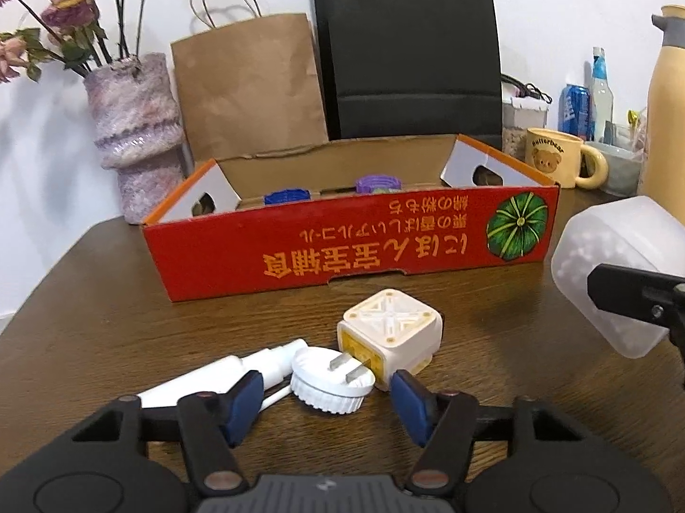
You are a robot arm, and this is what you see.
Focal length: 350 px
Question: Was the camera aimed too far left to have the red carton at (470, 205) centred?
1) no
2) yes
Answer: 2

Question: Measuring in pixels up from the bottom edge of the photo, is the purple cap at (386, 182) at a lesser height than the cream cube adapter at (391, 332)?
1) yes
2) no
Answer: 2

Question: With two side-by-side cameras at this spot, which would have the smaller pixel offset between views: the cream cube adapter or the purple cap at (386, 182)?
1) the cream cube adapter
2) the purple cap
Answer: 2

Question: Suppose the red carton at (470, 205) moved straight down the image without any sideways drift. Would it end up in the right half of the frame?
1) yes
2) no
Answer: 1

